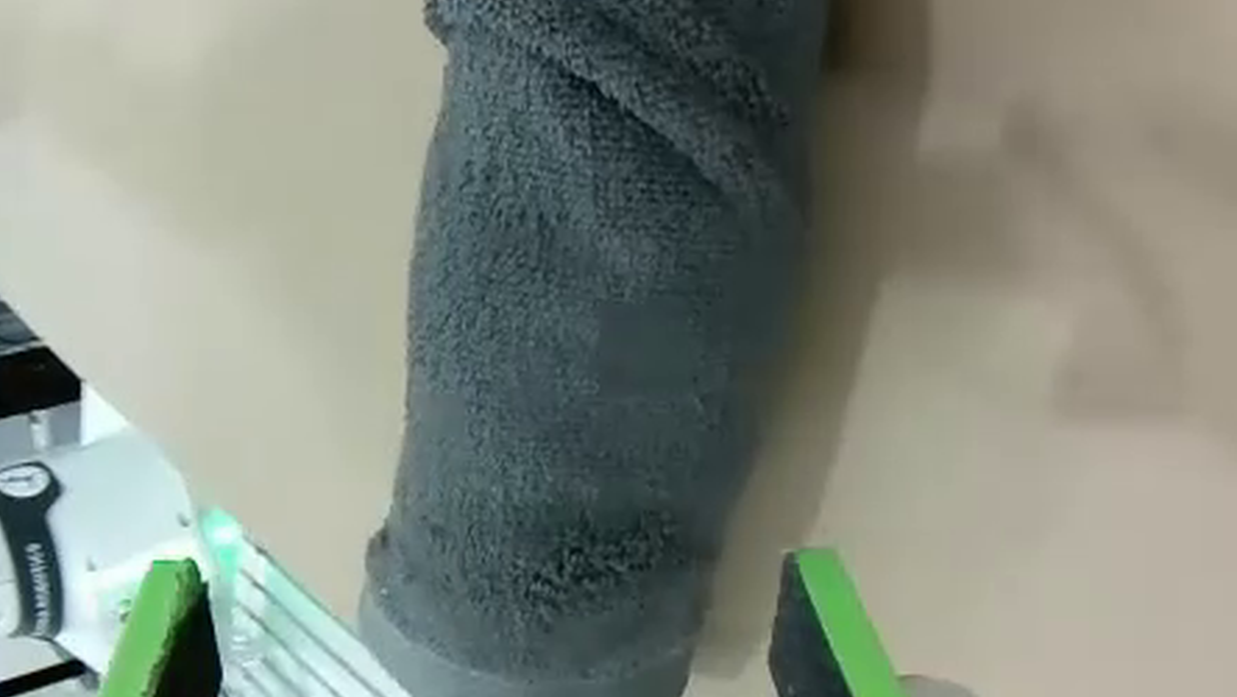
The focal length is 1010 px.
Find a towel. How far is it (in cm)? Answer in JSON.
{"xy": [608, 260], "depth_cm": 17.5}
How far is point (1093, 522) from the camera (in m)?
0.182
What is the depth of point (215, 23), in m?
0.361
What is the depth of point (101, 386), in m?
0.473
